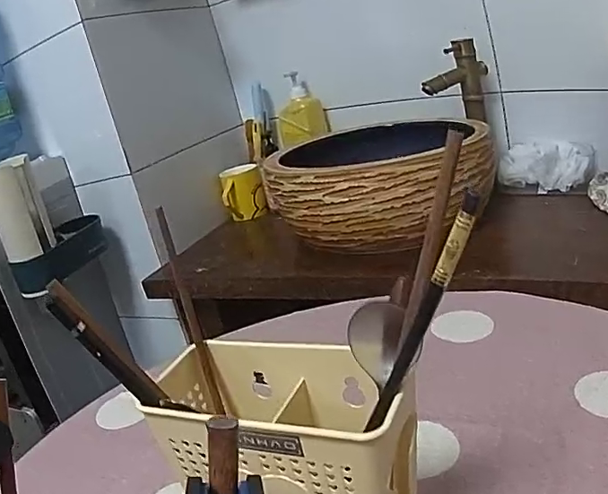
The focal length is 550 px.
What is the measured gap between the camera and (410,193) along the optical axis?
0.745 metres

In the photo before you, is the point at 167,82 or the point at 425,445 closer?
the point at 425,445

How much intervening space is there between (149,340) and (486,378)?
797mm

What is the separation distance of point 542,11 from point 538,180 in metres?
0.329

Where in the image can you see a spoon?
(377, 336)

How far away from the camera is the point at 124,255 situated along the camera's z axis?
1.035m

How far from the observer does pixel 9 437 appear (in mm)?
179

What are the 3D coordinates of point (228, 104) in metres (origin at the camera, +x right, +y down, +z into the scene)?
(-0.162, -0.327, 1.219)

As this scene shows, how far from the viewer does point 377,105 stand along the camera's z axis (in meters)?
1.129

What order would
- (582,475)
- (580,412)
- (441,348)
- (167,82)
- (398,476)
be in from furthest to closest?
(167,82) → (441,348) → (580,412) → (582,475) → (398,476)

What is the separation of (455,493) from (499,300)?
30.1 cm

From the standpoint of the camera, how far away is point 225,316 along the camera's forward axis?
0.942 m

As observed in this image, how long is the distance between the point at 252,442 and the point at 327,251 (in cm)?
62.6

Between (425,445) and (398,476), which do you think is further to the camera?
(425,445)

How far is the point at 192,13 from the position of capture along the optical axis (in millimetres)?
1124

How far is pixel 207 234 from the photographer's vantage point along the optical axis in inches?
44.21

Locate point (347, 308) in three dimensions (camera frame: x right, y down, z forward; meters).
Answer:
(0.054, 0.075, 0.674)

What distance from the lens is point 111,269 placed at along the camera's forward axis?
3.489 ft
